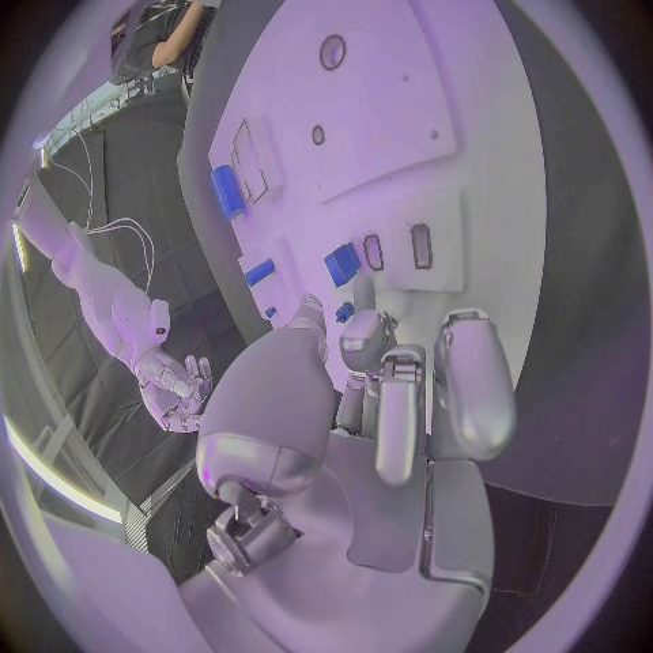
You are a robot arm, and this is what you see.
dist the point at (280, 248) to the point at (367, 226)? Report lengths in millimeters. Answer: 117 millimeters
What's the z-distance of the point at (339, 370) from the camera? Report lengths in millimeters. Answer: Approximately 273 millimeters.
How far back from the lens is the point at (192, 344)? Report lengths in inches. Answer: Maybe 34.4 inches.
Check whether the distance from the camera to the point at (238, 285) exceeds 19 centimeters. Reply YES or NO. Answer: YES
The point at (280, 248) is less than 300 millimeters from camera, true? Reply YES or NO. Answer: YES
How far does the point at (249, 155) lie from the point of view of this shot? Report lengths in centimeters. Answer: 14.8 centimeters from the camera.
